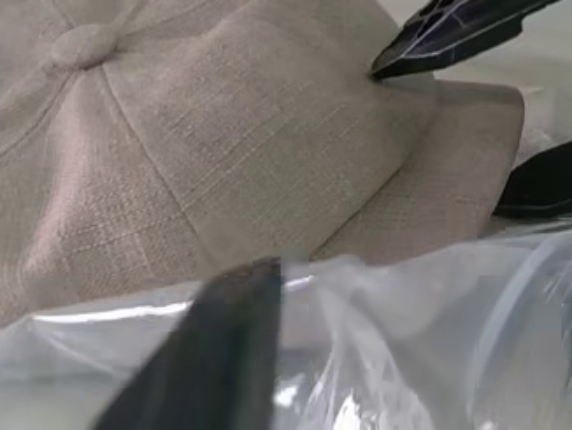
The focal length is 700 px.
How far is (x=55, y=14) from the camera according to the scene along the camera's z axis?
24.6cm

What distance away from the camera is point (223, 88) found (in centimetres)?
19.1

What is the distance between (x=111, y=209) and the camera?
175mm

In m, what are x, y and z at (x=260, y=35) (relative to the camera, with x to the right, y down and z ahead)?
(-0.007, -0.051, 0.204)

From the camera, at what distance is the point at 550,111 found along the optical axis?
0.287m

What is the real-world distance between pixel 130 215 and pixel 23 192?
0.111ft

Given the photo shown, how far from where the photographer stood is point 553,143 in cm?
27.3

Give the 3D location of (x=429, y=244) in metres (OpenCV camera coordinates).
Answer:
(0.037, 0.008, 0.179)

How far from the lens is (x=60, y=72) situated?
0.723ft

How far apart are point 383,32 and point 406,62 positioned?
32 millimetres

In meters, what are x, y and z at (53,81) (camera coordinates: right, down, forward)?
(-0.069, -0.040, 0.218)

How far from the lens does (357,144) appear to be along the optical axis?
19.9cm

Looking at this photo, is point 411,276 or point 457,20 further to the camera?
point 457,20

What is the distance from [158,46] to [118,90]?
2.4 cm

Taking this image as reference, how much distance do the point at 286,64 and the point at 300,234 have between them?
0.164 feet

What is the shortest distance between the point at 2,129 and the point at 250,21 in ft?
0.249

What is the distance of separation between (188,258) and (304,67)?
2.65 inches

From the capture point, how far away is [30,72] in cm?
22.7

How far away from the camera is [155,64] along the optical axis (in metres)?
0.214
